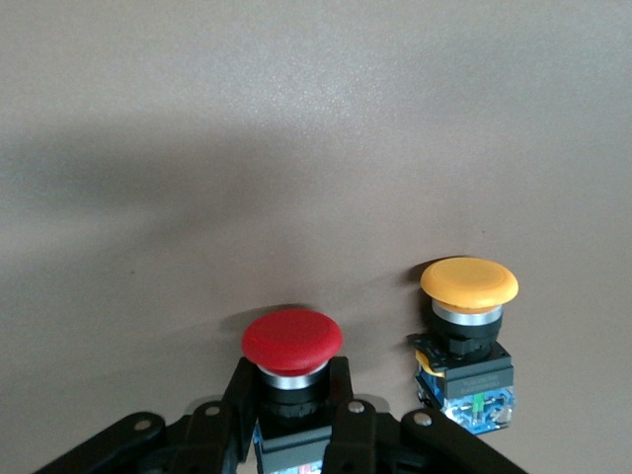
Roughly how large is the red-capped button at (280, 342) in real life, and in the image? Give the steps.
Real size ≈ 3.8 cm
Opposite edges: (242, 342), (342, 342)
Apparent size = 342 − 242 = 100 px
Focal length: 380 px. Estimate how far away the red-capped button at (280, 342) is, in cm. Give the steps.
Distance = focal length × real size / apparent size = 380 × 3.8 / 100 = 14.4 cm
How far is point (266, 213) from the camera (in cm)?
15.8
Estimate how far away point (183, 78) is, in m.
0.139
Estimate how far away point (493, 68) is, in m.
0.161
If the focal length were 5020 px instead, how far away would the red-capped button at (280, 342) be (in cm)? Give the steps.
Distance = focal length × real size / apparent size = 5020 × 3.8 / 100 = 190.8 cm
